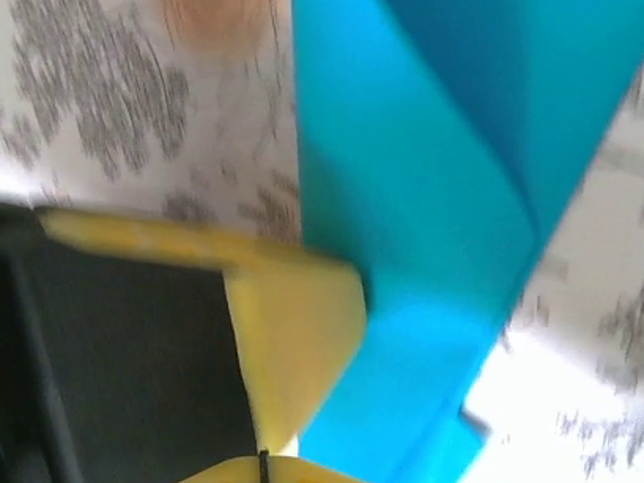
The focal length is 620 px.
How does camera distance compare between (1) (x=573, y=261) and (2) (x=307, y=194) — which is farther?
(2) (x=307, y=194)

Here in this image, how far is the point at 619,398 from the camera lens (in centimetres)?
10.9

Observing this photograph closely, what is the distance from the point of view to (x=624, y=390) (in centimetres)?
10.9

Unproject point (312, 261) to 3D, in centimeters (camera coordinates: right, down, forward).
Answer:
(-0.2, 0.4, 12.3)

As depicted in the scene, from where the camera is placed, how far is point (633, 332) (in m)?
0.106

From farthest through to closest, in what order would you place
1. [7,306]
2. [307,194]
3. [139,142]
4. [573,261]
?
1. [139,142]
2. [307,194]
3. [573,261]
4. [7,306]

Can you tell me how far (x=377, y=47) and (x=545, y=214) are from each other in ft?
0.145

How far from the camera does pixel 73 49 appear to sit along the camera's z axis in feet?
0.573

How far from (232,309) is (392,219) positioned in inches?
1.63

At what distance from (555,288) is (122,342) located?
74mm

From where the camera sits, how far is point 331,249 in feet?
0.440

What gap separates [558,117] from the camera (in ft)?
0.349

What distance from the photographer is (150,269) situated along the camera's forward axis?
0.299 ft

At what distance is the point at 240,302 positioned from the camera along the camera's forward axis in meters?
0.097

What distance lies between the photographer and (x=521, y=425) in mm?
120

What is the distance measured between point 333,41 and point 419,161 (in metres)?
0.031

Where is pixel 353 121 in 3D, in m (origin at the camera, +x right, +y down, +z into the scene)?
(0.006, -0.024, 0.125)

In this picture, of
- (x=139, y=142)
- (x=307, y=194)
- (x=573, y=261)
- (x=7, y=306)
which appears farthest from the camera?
(x=139, y=142)

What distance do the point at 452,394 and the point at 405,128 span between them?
5.4 cm

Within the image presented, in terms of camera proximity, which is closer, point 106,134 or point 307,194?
point 307,194

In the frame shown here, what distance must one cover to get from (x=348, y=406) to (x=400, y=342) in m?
0.022

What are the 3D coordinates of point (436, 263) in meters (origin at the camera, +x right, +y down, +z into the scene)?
(0.022, 0.004, 0.120)
